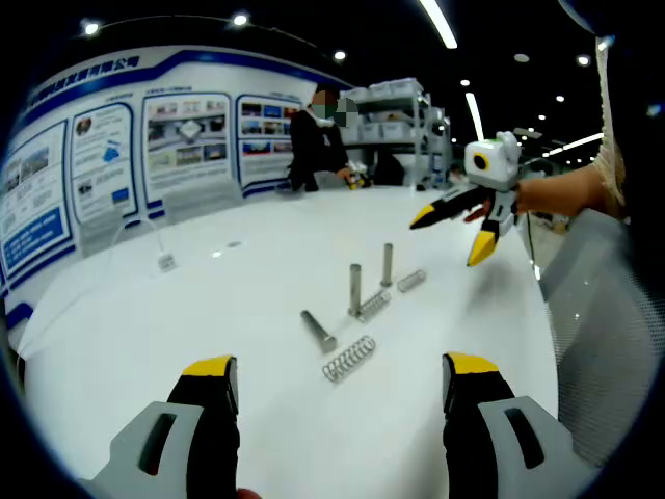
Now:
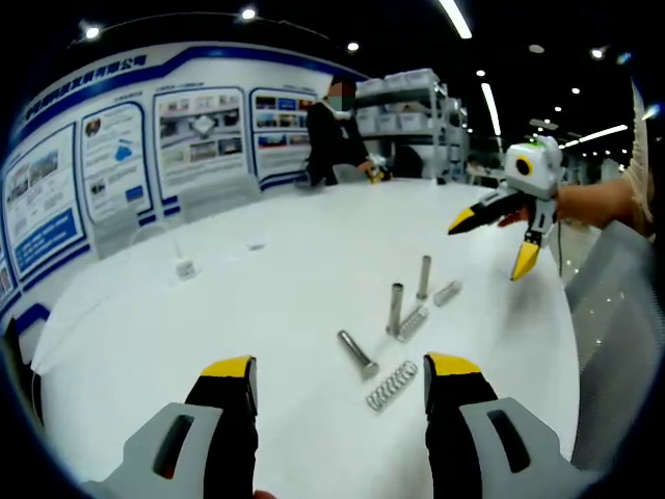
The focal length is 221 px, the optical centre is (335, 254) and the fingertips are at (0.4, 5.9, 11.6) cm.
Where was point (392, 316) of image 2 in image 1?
[353, 299]
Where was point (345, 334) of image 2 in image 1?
[307, 314]
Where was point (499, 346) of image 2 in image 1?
[463, 327]
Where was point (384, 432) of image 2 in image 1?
[343, 404]
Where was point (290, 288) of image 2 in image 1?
[262, 279]
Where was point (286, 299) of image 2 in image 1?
[257, 288]
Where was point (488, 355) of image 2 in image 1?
[453, 335]
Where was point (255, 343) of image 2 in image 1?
[228, 333]
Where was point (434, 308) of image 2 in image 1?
[398, 293]
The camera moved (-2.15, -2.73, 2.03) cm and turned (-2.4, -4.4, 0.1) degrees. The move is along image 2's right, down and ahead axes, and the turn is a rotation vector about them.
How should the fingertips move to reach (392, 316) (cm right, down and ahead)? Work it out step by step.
Match in image 1: (353, 299)
Lens distortion: too large to triangulate
Depth ≈ 21.3 cm
Right of the camera ≈ 5.7 cm
Down from the camera ≈ 6.3 cm
From the fingertips = (right, down, depth) - fingertips = (5.7, 6.3, 21.3) - (0.4, 5.9, 11.6) = (5.3, 0.4, 9.7) cm
Between the fingers? no
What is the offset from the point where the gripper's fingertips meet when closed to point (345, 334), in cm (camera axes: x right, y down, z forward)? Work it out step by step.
Match in image 1: (307, 314)
Lens distortion: too large to triangulate
Depth ≈ 20.2 cm
Right of the camera ≈ 0.9 cm
Down from the camera ≈ 7.7 cm
From the fingertips = (right, down, depth) - fingertips = (0.9, 7.7, 20.2) - (0.4, 5.9, 11.6) = (0.5, 1.8, 8.6) cm
Between the fingers? no
